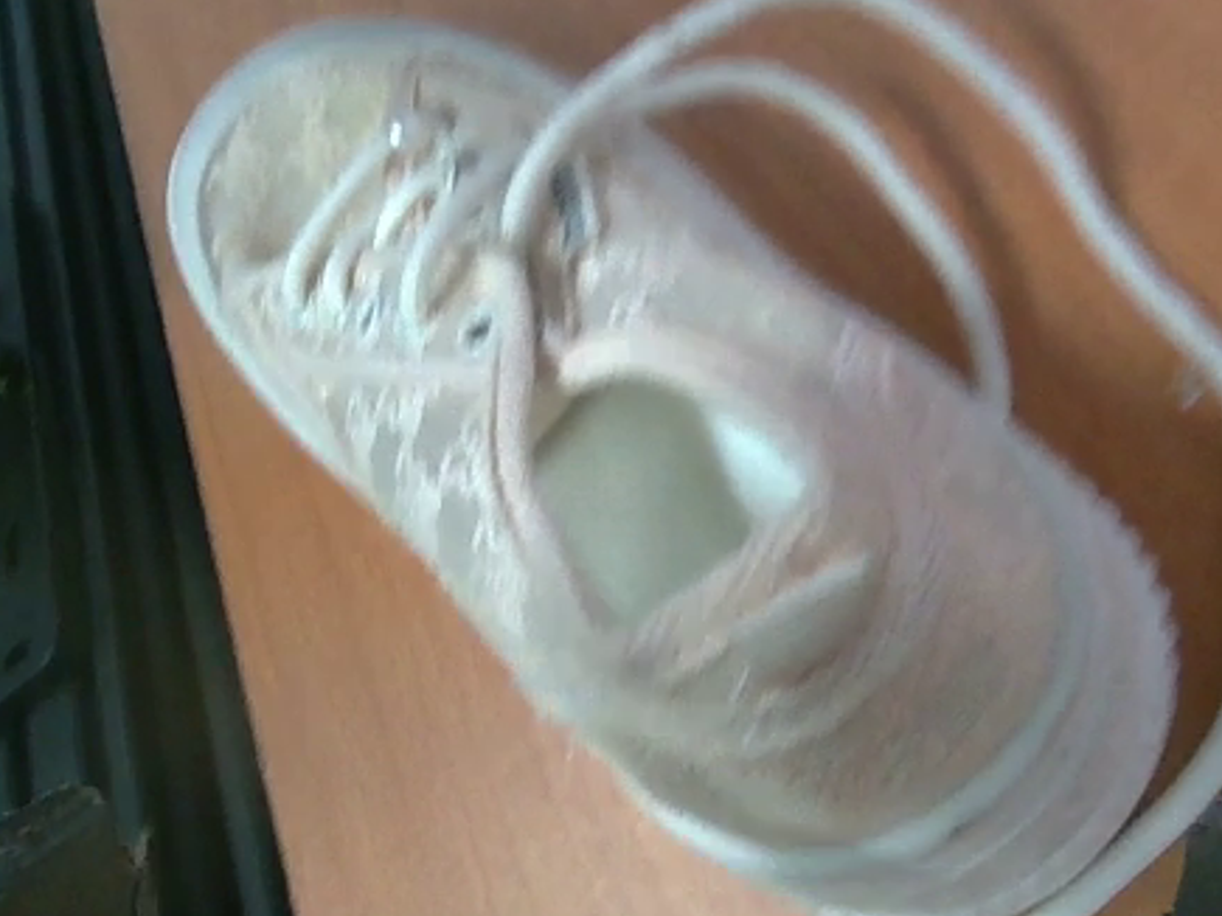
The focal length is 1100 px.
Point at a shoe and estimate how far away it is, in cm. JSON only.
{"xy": [964, 689], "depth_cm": 12.7}
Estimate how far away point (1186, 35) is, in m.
0.198
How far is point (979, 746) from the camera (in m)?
0.130
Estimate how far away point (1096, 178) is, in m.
0.198
